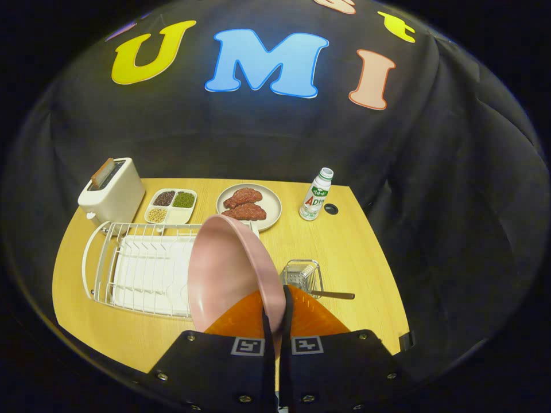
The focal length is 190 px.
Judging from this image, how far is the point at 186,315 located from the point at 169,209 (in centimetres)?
37.7

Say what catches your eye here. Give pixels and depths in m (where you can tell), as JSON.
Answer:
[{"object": "basket", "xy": [303, 275], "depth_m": 0.416}, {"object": "spoon", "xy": [330, 295]}]

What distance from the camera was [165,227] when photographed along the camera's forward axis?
17.60 inches

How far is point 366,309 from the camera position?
378 mm

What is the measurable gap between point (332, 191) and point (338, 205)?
0.089 metres

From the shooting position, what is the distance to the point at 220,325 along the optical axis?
0.259 feet

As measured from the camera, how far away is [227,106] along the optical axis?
19.06 inches

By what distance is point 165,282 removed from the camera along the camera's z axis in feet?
1.206

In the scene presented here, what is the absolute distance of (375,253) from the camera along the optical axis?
1.727 ft

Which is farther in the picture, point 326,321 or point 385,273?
point 385,273

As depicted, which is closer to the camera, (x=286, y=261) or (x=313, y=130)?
(x=286, y=261)

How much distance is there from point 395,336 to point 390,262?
1.961 feet

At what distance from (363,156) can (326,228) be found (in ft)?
1.289

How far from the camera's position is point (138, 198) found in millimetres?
518

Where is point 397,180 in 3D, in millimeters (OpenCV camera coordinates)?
(582, -151, 759)

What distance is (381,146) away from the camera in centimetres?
66.2

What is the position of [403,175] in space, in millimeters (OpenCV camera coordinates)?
(591, -175, 720)

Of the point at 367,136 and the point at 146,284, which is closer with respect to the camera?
the point at 146,284
